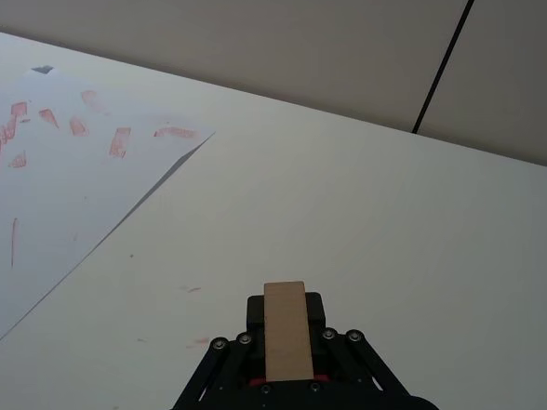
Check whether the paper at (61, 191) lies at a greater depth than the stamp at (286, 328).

yep

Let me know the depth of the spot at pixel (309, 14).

31.0cm

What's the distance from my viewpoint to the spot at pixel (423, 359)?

20.3cm

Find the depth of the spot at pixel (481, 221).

27.8cm

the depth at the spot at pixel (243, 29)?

33.7cm

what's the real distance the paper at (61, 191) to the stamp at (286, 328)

20.9cm

